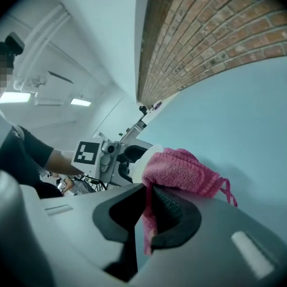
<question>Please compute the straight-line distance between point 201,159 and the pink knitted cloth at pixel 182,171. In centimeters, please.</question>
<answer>11.7 cm</answer>
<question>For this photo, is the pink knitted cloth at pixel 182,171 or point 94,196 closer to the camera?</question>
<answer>point 94,196</answer>
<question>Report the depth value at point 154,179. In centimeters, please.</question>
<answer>9.8 cm</answer>
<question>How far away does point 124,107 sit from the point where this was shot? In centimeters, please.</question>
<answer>418.0 cm</answer>
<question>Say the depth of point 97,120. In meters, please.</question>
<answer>4.302 m</answer>
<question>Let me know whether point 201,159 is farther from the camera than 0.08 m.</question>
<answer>yes</answer>
